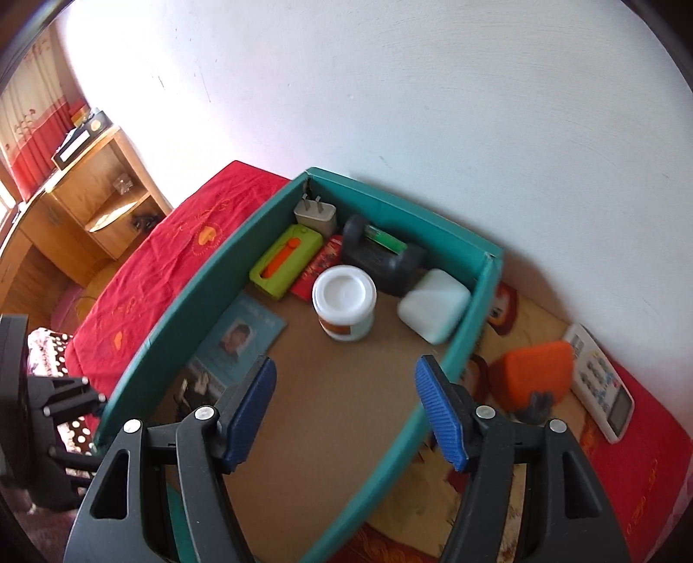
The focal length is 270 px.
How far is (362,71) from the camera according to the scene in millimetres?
142

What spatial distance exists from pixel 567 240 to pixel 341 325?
177mm

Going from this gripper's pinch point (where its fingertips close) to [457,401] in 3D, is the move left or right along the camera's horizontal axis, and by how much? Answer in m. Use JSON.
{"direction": "right", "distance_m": 0.036}

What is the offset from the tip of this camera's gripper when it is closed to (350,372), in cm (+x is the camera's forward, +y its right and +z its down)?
(6.0, 0.1, 2.3)

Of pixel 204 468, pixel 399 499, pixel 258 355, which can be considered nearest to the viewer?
pixel 204 468

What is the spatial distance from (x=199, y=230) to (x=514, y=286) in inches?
13.27

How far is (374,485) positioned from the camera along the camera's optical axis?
0.357ft

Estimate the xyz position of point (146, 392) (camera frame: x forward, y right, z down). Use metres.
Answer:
(0.159, -0.162, 0.082)

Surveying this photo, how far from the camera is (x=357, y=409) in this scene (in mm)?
176

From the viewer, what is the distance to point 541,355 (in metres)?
0.148

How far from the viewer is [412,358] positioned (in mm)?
190

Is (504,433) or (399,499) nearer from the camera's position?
(504,433)

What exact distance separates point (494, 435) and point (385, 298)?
15.8cm

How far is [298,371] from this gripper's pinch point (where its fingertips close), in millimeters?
77

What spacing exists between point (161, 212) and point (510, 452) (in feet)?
5.129

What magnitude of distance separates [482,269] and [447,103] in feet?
0.393

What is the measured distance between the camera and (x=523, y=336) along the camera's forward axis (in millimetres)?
194

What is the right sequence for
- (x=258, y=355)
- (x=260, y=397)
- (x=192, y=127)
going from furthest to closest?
(x=192, y=127) > (x=258, y=355) > (x=260, y=397)

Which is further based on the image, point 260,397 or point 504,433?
point 260,397

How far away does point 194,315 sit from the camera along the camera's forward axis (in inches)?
7.19

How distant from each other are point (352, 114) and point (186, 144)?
0.389 metres

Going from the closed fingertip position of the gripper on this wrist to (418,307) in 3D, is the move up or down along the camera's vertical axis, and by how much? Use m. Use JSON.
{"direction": "up", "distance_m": 0.025}

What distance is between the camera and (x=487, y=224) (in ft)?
0.617

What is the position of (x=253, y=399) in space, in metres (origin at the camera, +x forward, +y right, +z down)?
(0.085, -0.033, 0.038)

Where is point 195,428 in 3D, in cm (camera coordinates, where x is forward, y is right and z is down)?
(6.2, -4.5, 4.0)

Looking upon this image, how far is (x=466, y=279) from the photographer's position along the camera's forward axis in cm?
19.9
